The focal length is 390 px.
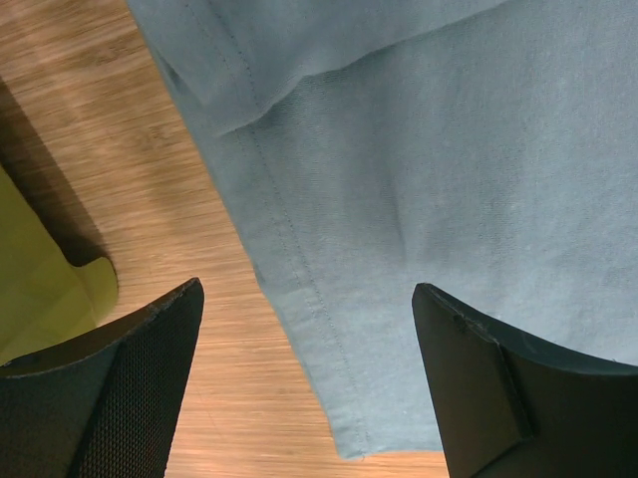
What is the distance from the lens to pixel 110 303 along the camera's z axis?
8.18 inches

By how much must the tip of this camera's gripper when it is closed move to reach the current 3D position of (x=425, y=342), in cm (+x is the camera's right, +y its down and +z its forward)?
(4.0, 1.7, -1.4)

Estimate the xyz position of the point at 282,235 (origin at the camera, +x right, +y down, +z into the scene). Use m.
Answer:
(-0.017, -0.003, 0.175)

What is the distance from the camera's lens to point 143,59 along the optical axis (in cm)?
14.4

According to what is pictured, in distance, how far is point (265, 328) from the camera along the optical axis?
0.212m

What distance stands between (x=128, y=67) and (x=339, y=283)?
0.124 meters

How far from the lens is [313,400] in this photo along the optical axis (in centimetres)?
23.9

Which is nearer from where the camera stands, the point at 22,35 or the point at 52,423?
the point at 52,423

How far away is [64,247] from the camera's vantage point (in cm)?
20.5

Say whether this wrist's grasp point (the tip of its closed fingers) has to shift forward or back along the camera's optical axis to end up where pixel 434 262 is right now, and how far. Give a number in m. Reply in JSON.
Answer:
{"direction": "forward", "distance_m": 0.019}

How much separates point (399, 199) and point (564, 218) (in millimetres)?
62

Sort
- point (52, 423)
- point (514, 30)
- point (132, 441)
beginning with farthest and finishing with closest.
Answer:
point (514, 30), point (132, 441), point (52, 423)

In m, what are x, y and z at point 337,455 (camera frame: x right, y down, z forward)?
(0.012, 0.148, 0.268)

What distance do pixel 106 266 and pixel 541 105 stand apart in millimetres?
205

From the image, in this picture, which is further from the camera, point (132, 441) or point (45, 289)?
point (45, 289)

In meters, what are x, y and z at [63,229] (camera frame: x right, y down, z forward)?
(-0.132, -0.006, 0.199)

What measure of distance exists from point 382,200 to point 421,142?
1.08 inches

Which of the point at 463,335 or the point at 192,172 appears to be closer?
the point at 463,335

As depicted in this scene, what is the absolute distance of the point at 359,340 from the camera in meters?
0.202

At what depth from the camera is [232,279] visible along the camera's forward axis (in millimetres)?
197

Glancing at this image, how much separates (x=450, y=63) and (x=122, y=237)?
0.546 ft

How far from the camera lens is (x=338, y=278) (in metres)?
0.183

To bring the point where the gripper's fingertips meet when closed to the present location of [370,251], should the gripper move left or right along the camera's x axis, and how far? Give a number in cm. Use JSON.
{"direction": "right", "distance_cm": 2.5}

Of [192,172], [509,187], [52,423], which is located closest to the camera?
[52,423]

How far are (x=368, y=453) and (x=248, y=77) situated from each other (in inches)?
9.10

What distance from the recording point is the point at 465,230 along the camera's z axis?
15.7 centimetres

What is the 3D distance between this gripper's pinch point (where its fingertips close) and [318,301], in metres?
0.044
